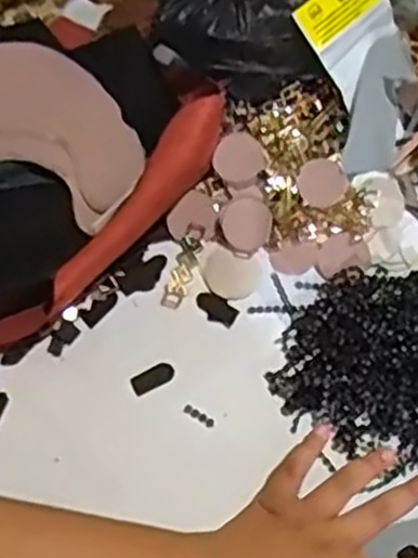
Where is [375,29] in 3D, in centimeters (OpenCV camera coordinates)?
(11.6, -17.3, 54.4)

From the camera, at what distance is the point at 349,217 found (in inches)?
20.65

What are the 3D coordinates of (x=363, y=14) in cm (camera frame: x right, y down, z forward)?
(10.7, -18.2, 54.1)

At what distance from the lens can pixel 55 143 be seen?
563mm

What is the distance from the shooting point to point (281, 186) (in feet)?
1.74

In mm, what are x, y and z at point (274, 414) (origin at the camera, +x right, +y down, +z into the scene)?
(41, 85, 486)

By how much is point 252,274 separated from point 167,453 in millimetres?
132

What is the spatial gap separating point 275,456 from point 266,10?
0.29m

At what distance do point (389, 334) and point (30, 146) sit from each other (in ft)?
0.91

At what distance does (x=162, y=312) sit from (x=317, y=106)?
0.18 meters

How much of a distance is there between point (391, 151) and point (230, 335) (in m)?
0.17

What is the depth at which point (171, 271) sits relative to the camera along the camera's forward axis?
531mm

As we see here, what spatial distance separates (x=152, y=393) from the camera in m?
0.50

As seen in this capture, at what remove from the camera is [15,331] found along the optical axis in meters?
0.50

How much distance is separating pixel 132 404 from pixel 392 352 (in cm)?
16.6

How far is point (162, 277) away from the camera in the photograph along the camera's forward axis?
1.740ft

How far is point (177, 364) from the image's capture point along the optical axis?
506 mm

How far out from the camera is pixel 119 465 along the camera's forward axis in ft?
1.58
